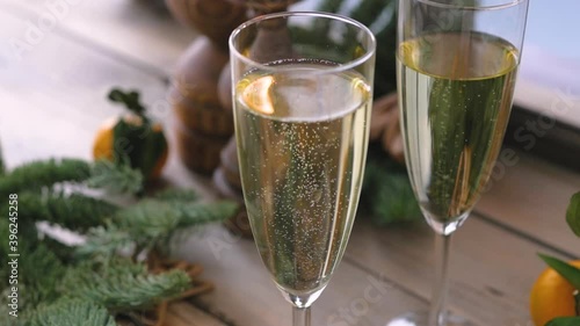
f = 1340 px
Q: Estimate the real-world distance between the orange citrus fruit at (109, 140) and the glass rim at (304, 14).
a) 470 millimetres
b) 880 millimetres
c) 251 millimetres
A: c)
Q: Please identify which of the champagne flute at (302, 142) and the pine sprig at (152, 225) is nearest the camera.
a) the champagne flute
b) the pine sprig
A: a)
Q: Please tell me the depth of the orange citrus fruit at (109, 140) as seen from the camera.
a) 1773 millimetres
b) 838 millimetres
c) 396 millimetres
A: b)
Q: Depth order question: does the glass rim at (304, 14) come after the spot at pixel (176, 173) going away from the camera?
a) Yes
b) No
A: b)
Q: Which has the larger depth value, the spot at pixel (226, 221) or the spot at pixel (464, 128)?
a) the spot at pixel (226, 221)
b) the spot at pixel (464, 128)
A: a)
